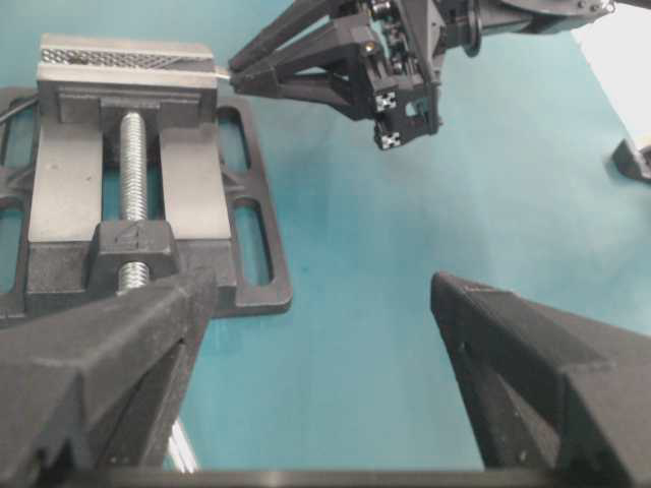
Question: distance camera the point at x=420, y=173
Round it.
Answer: 44cm

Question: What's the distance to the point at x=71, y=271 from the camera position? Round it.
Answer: 30cm

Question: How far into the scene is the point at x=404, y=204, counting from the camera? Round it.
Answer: 42cm

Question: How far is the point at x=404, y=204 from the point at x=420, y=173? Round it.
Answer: 4cm

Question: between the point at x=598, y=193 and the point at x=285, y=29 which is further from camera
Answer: The point at x=598, y=193

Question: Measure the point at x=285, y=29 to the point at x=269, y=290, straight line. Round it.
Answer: 14cm

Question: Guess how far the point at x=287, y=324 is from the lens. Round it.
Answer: 33cm

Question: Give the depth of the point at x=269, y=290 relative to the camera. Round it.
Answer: 33cm

